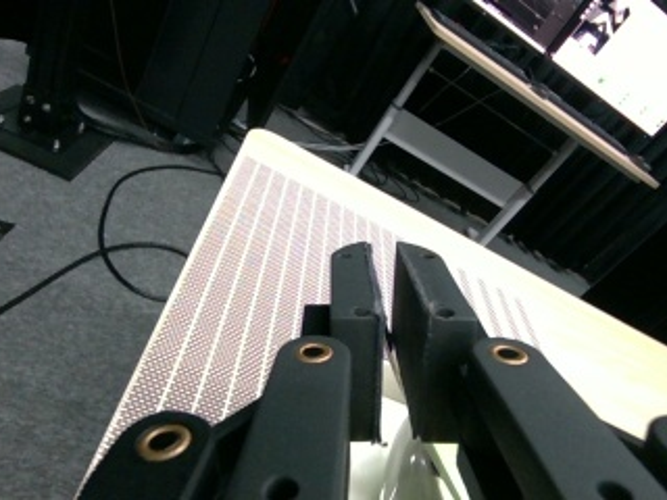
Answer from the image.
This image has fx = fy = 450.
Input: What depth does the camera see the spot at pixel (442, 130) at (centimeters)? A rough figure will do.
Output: Maybe 218 centimeters.
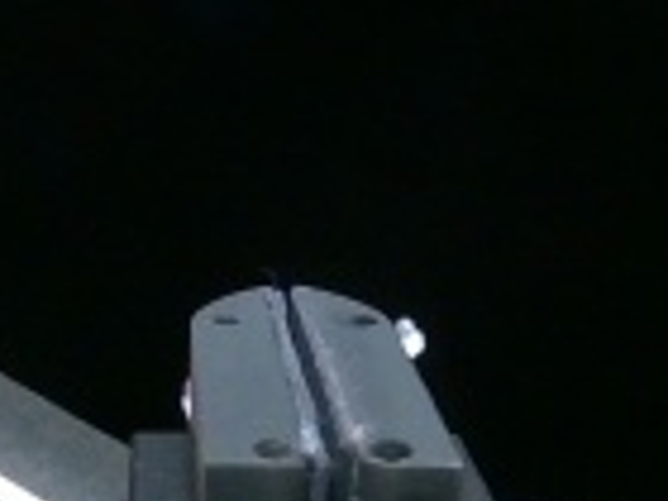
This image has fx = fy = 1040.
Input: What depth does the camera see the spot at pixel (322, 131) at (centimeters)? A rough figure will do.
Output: Maybe 128 centimeters.
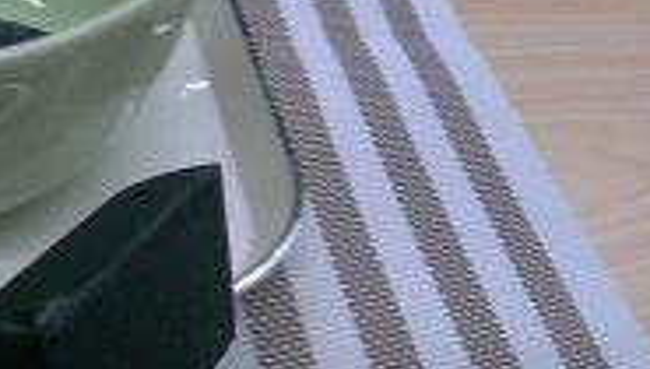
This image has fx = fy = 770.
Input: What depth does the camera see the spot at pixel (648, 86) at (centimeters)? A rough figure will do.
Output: Maybe 25 centimeters.
